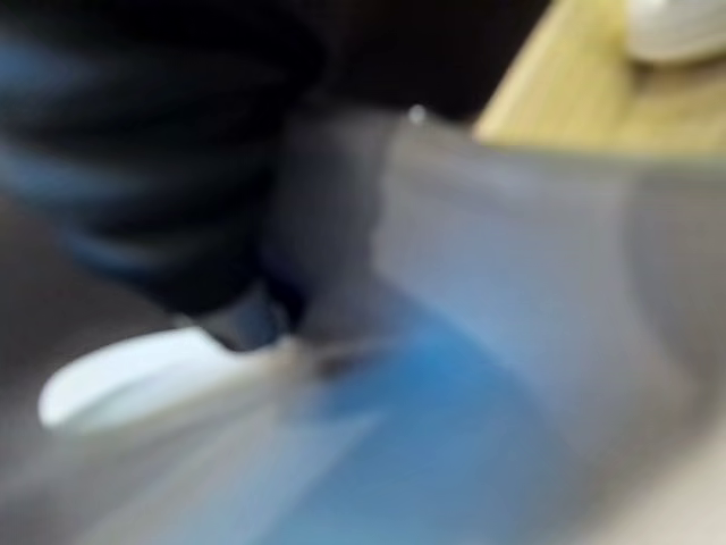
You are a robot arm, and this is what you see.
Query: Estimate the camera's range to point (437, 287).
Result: ~0.112 m
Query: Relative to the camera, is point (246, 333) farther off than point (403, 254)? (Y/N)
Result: N
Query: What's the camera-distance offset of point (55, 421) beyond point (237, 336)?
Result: ~0.039 m
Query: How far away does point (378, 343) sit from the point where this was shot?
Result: ~0.114 m
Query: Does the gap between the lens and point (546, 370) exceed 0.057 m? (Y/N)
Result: Y
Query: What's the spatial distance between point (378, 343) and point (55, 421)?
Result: ~0.124 m
